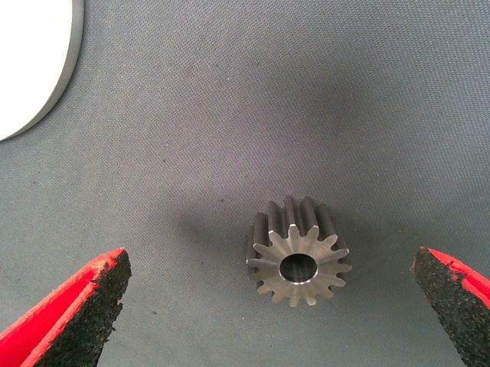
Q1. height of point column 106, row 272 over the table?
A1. 6 cm

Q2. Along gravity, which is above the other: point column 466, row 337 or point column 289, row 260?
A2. point column 466, row 337

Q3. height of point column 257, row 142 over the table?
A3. 0 cm

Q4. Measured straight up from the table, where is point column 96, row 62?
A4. 0 cm

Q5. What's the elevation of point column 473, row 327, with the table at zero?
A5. 7 cm

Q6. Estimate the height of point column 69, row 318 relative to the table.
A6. 7 cm

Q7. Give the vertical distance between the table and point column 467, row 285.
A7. 6 cm

